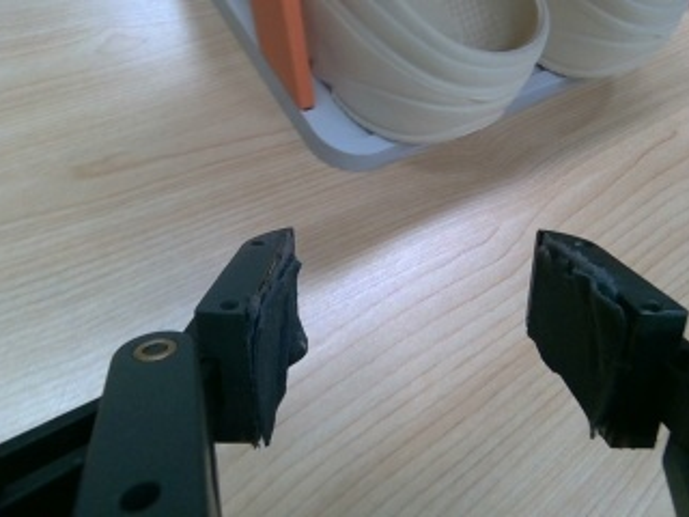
how far the surface at (670, 350) from the surface at (179, 20)
[inches] Answer: about 9.3 inches
how much behind the surface at (252, 362) is the surface at (179, 20)
[inches] Answer: about 5.8 inches
What is the depth separation between the surface at (545, 317) and the surface at (317, 309), the farther of the two (inches)? Answer: about 3.3 inches
Estimate the true distance between the surface at (461, 227) and the surface at (317, 309). [inches] Answer: about 3.0 inches
